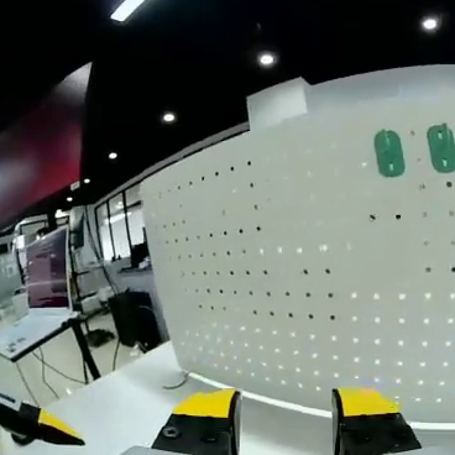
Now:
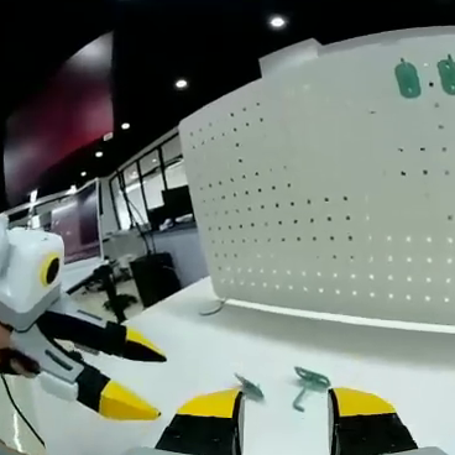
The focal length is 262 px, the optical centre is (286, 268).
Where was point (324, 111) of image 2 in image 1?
[288, 190]
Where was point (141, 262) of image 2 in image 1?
[119, 299]
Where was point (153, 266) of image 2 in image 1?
[131, 304]
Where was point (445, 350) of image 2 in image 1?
hidden
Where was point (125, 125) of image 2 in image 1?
[112, 155]
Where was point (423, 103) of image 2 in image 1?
[406, 183]
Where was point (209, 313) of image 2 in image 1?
[172, 387]
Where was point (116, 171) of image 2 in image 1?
[102, 199]
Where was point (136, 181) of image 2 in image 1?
[121, 211]
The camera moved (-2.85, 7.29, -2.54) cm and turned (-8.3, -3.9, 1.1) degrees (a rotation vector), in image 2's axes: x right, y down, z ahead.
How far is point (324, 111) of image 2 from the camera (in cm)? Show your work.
Match in image 1: (288, 190)
Lens distortion: too large to triangulate
Depth by eye ≈ 27.9 cm
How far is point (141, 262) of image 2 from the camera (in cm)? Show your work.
Match in image 1: (119, 299)
Lens distortion: too large to triangulate
Depth by eye ≈ 235.1 cm
